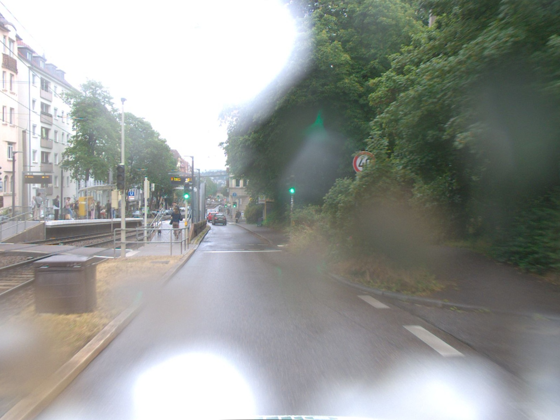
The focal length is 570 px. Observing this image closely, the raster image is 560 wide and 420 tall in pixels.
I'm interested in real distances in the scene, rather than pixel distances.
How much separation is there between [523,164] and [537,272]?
2956mm

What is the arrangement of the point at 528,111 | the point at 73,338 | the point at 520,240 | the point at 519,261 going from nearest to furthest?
the point at 73,338 → the point at 528,111 → the point at 520,240 → the point at 519,261

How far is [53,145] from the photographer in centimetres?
6974

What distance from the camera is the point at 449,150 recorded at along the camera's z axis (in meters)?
12.6

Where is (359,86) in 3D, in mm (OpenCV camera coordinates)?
(4180, -6126, 29617)

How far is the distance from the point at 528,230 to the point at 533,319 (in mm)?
3287

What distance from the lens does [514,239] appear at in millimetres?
11739

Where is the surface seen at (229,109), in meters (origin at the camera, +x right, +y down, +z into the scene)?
(-3.03, -5.77, 33.75)

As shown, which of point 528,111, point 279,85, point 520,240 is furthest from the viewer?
point 279,85

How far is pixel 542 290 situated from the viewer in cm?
938

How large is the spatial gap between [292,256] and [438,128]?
902cm

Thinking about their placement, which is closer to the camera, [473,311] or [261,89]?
[473,311]

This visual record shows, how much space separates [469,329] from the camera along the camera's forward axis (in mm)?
7516

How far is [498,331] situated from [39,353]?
557 centimetres

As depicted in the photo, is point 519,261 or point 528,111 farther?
point 519,261

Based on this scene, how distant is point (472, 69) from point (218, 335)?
532cm

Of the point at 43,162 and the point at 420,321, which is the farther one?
the point at 43,162

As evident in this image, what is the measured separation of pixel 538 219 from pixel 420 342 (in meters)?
5.05

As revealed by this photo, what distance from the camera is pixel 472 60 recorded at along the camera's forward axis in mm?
8664

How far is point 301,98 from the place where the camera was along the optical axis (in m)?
27.6

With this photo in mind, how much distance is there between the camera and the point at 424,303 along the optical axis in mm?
9458

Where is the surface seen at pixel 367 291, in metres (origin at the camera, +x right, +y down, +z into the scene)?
(1.71, 1.52, 11.09)

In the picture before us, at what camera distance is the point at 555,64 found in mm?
8412
